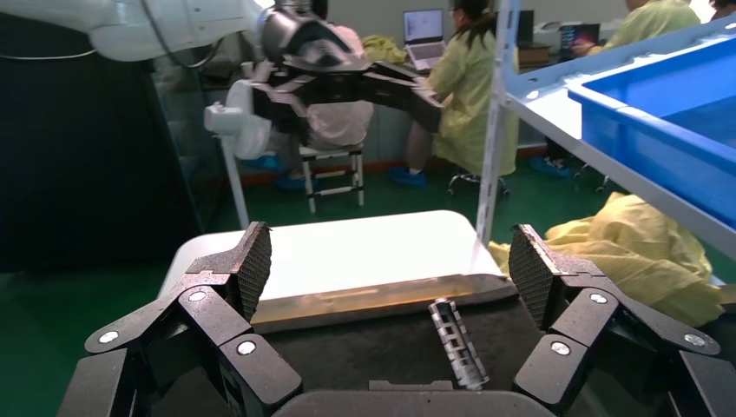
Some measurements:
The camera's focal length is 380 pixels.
farther one between pixel (x=559, y=69) and pixel (x=275, y=206)	pixel (x=275, y=206)
camera-to-pixel (x=321, y=137) distance	6.7 feet
which farther pixel (x=665, y=292) vs pixel (x=211, y=171)	pixel (x=211, y=171)
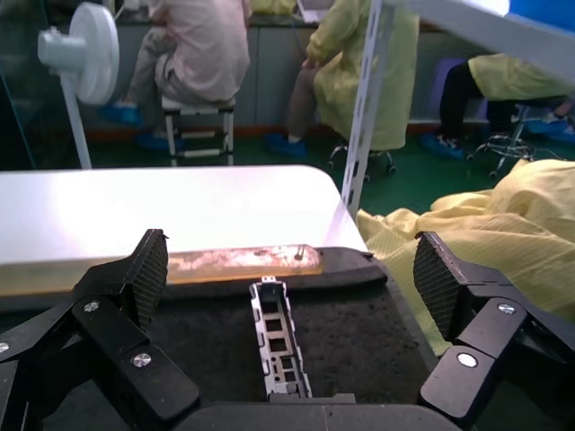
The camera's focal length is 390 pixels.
farther one between pixel (x=563, y=354) and pixel (x=317, y=163)	pixel (x=317, y=163)
camera-to-pixel (x=462, y=250) distance	1.6 feet
which farther pixel (x=360, y=150) vs pixel (x=274, y=42)	pixel (x=274, y=42)
